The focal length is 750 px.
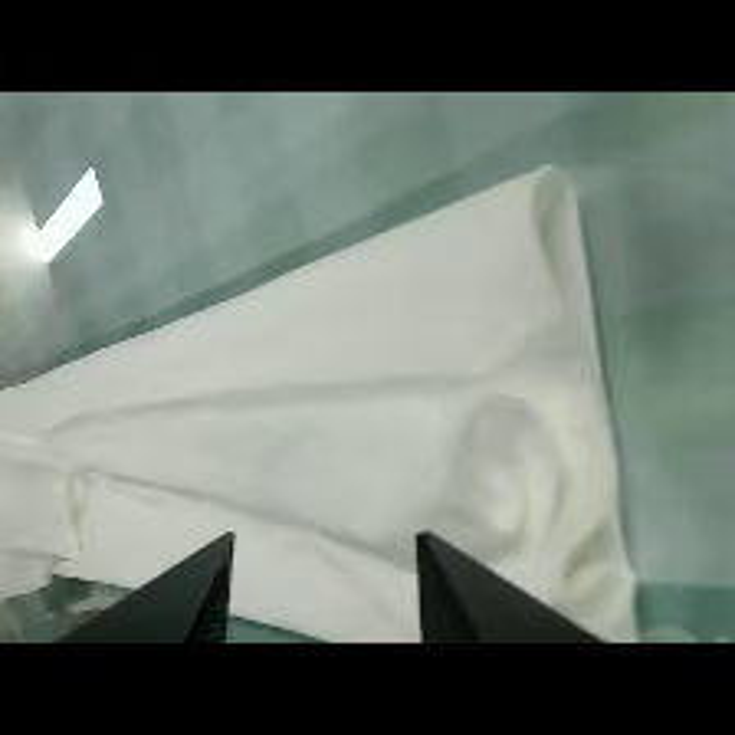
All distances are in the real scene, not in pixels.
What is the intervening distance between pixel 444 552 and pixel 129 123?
12.41 inches

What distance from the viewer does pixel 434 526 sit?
0.934 ft

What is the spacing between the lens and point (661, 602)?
22.2cm

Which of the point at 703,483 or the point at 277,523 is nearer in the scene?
the point at 703,483

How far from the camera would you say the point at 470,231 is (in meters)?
0.239

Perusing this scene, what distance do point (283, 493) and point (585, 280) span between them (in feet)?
0.627

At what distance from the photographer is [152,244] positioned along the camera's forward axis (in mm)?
411

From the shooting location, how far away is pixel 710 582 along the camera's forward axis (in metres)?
0.210

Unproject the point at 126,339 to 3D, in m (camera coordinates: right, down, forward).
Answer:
(-0.119, -0.042, 0.464)

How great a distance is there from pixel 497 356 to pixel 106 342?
32.0 centimetres

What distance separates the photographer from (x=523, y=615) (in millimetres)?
143

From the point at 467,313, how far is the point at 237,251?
0.139 m

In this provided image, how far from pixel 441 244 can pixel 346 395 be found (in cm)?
8.1

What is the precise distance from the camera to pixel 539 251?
0.221 m

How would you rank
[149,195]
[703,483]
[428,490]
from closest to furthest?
[703,483], [428,490], [149,195]

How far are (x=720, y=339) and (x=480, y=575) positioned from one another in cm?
8.8

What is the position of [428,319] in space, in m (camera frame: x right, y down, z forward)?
(0.038, -0.031, 0.262)

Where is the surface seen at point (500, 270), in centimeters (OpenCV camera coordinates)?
(5.6, -4.3, 23.3)

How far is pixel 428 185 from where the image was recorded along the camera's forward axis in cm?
25.1

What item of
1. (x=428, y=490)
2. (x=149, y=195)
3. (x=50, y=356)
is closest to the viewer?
(x=428, y=490)

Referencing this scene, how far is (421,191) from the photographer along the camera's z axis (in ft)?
0.833

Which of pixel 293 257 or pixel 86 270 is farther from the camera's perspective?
pixel 86 270

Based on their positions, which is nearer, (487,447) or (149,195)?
(487,447)
